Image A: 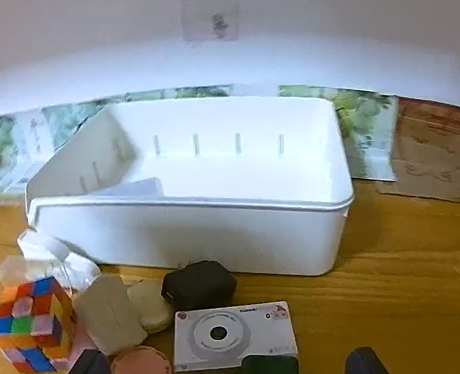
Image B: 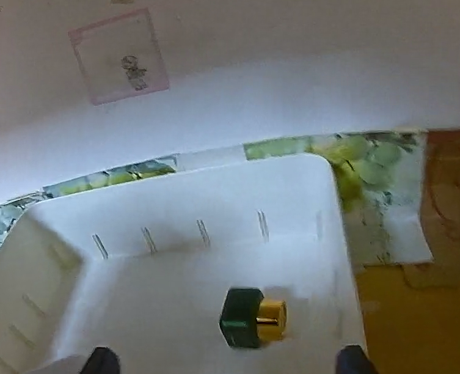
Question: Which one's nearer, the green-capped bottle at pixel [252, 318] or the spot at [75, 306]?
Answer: The green-capped bottle at pixel [252, 318]

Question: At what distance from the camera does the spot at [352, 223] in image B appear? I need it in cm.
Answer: 35.0 centimetres

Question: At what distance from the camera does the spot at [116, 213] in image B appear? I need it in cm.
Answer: 36.5 centimetres

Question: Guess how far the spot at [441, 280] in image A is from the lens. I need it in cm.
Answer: 31.3 centimetres

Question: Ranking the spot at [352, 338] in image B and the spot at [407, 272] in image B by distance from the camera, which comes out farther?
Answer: The spot at [407, 272] in image B

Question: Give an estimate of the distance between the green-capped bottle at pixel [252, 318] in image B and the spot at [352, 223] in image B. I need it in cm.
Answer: 15.3 centimetres

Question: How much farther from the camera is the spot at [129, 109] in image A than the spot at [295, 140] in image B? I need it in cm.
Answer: 20.9 centimetres

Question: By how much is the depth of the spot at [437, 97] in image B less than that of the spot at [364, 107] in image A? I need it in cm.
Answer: 20.1 centimetres

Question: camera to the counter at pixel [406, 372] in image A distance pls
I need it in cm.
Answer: 23.7 centimetres

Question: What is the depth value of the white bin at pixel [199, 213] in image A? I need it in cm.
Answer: 30.1 centimetres

